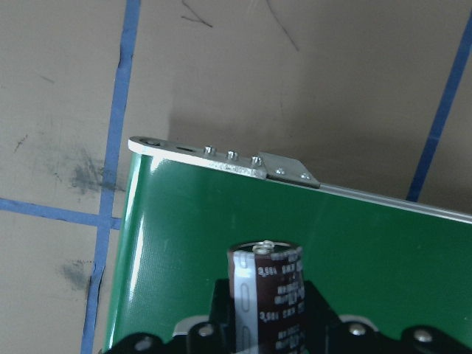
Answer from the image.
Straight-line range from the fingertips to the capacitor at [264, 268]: 4.7 centimetres.
